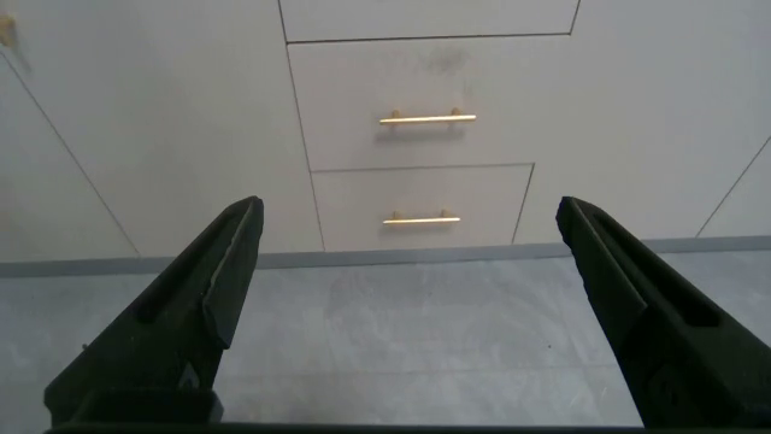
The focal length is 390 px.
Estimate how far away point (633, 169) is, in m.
0.710
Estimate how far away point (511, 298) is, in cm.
85.2
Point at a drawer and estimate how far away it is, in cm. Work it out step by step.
Pixel: (477, 193)
Edges: (319, 212), (520, 204)
Size in the image = √((520 - 319)² + (212 - 204)²) = 201 px
Real size ≈ 38.7 cm
Depth = focal length × real size / size in the image = 390 × 38.7 / 201 = 75.1 cm
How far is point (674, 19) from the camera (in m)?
0.536
